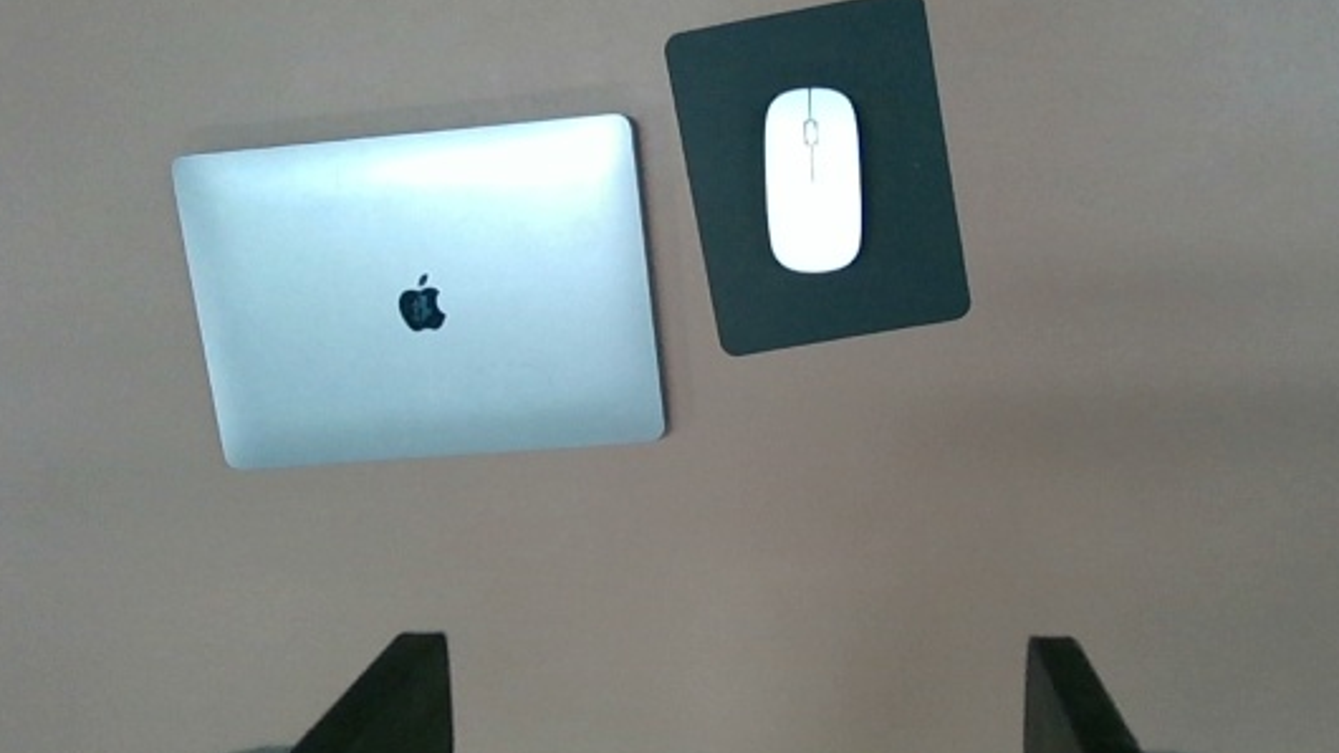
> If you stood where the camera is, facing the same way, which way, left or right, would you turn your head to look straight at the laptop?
left
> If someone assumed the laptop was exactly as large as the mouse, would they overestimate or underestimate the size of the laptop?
underestimate
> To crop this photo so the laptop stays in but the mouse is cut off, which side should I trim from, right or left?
right
